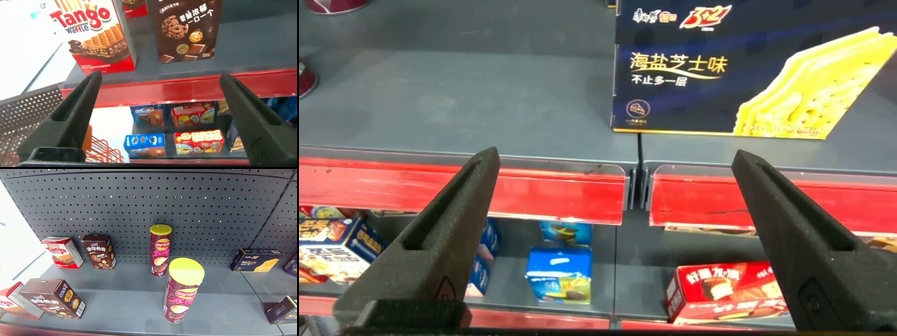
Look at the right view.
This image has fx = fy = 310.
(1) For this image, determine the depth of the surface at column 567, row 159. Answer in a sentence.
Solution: It's about 222 millimeters away.
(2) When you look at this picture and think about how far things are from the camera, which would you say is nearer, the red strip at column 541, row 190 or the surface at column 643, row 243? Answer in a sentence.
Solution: It's the red strip at column 541, row 190.
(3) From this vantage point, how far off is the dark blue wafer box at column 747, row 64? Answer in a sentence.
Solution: It's roughly 188 millimeters from the lens.
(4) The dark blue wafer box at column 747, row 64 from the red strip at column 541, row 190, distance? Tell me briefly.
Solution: About 160 millimeters.
